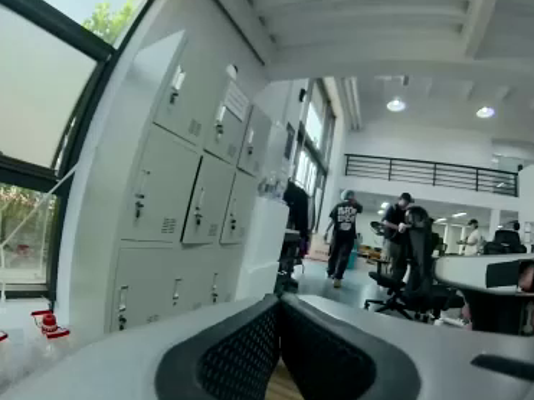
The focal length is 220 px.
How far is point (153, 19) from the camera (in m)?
1.042
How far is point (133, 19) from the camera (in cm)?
112.0
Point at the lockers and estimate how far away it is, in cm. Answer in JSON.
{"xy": [196, 203], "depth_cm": 100.5}
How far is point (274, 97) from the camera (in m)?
2.477
